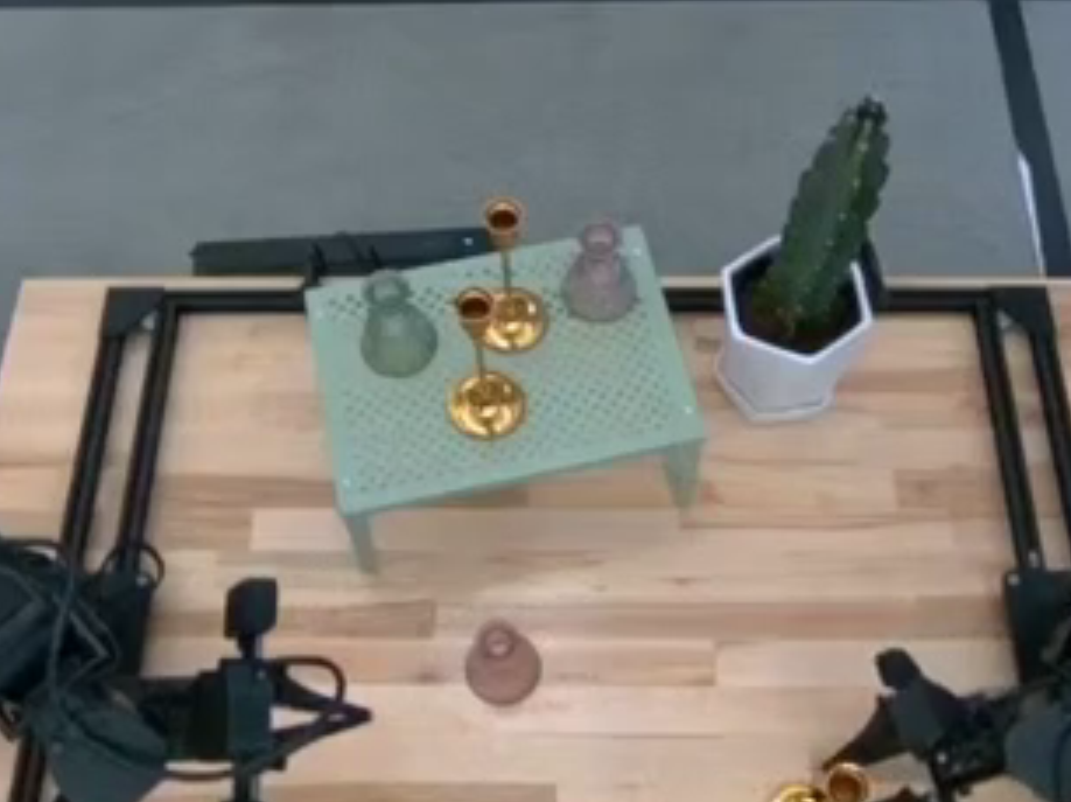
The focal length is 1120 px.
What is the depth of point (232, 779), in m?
0.727
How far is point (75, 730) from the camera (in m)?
0.622
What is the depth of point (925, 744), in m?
0.806
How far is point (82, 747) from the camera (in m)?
0.622
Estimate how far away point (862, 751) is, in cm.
91.1
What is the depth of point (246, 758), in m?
0.718
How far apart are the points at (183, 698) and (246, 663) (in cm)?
7.2
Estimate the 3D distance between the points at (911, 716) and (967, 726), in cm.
4.9
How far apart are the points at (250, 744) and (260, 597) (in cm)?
9.4
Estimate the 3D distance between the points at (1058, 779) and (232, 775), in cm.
55.2
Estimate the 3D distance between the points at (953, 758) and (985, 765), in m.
0.062
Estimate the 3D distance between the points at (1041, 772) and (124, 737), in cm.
60.4
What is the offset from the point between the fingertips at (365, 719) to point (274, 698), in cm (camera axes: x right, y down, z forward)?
-5.3, -2.3, -3.9
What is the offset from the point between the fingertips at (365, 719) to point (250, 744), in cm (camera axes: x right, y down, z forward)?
-6.7, 0.5, -4.6
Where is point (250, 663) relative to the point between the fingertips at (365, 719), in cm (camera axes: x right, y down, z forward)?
-7.4, -4.3, -2.1
